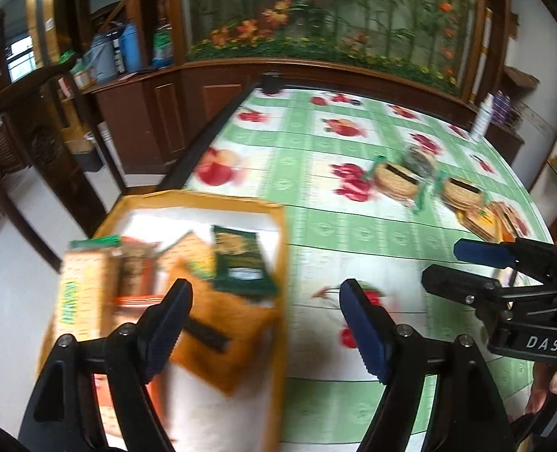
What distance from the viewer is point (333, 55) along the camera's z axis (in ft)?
3.369

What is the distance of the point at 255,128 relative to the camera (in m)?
0.423

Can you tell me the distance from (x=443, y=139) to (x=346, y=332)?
0.569 metres

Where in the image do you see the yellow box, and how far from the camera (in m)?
[207,201], 0.227 m

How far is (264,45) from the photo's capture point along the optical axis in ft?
3.309

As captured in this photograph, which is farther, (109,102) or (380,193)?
(109,102)

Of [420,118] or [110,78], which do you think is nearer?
[420,118]

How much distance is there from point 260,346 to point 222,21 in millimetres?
1456

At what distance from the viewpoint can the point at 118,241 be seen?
0.151 metres

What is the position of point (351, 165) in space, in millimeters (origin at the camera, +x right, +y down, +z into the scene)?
(116, -95, 353)

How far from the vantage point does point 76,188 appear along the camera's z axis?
422 mm

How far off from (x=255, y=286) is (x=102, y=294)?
0.112 metres

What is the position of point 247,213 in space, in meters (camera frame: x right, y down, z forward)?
(-0.031, -0.012, 0.234)

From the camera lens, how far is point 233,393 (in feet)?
0.448

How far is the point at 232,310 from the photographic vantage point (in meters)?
0.152

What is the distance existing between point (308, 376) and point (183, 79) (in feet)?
4.894

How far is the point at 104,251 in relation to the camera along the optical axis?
13.6cm

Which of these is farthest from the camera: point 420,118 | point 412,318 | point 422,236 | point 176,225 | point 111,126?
point 111,126
